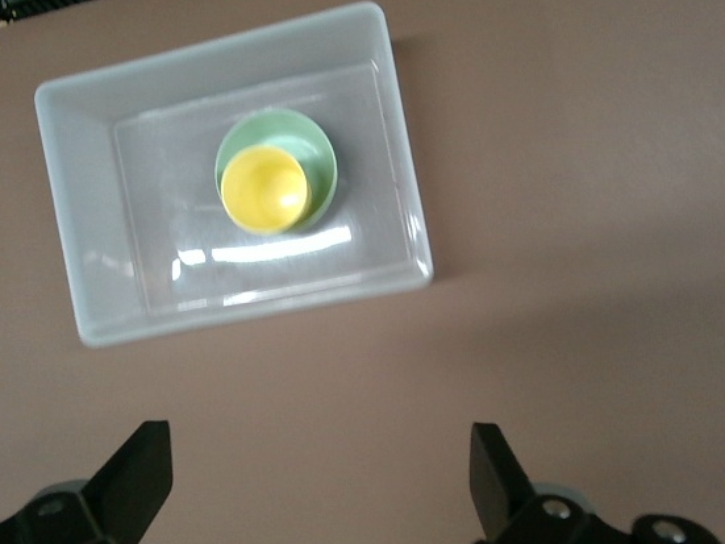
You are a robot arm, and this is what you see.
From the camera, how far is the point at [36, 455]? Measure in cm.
56.3
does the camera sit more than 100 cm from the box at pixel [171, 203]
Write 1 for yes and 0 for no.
0
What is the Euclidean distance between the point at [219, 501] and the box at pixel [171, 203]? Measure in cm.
32.4
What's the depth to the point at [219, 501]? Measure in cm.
54.9
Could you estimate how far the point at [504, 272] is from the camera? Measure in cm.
51.6
